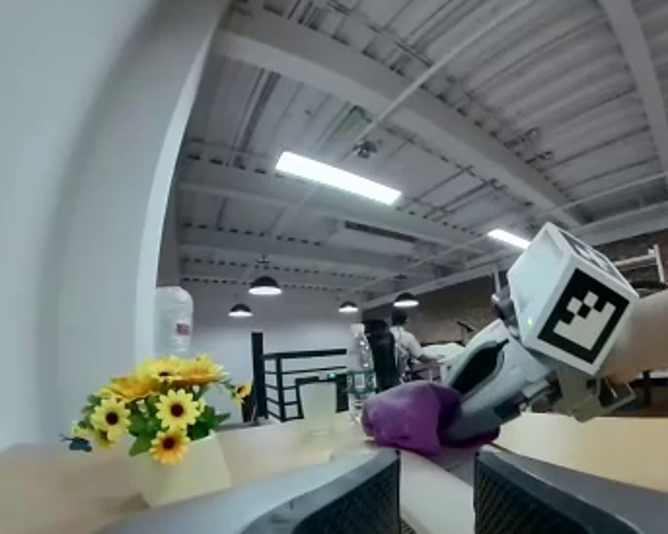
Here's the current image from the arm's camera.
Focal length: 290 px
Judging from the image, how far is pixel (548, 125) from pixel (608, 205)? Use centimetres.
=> 226.9 centimetres
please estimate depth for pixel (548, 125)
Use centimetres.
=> 235.9 centimetres
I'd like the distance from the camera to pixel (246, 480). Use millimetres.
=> 342 millimetres
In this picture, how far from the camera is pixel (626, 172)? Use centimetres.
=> 254.6 centimetres
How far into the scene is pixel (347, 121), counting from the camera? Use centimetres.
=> 282.4 centimetres
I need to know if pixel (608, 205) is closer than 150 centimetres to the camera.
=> no
